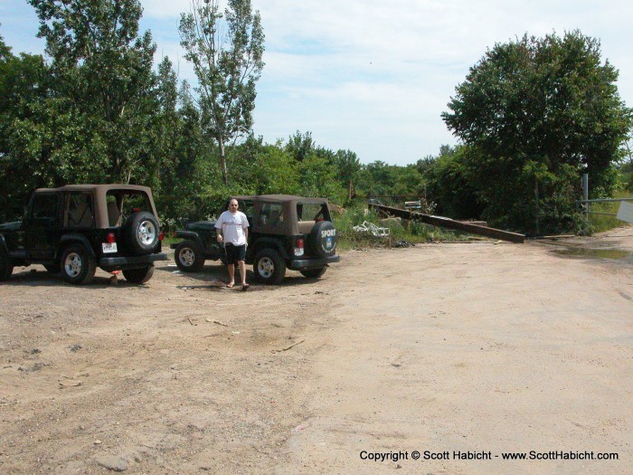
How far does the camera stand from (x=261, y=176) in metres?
22.5

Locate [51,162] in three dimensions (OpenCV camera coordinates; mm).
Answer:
(-8963, -2535, 21562)

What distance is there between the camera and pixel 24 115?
23.5 meters

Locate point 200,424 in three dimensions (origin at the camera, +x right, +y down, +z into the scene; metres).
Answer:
(-0.91, 1.47, 5.02)

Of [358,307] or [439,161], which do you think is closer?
[358,307]

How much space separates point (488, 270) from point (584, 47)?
1325 cm

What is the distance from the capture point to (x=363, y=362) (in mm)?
6875

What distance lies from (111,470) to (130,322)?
15.4ft

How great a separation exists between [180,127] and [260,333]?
705 inches

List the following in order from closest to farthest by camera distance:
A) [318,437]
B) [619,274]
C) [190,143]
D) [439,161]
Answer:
[318,437], [619,274], [190,143], [439,161]

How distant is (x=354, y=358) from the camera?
7020 millimetres

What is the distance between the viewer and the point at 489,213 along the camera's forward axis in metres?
26.2

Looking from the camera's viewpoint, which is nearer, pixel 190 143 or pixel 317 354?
pixel 317 354

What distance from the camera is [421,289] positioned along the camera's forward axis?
11.7 meters

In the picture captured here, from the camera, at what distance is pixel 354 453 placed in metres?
4.58

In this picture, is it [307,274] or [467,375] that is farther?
[307,274]

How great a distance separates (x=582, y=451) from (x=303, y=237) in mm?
8589

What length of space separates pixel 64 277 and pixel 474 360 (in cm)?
813

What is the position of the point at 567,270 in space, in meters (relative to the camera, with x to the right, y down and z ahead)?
(5.48, 0.71, 13.95)

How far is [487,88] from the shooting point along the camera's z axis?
76.5 ft

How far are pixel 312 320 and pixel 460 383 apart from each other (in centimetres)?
338

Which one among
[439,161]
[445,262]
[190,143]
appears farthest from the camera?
[439,161]

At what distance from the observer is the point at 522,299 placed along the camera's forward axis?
10.5 metres
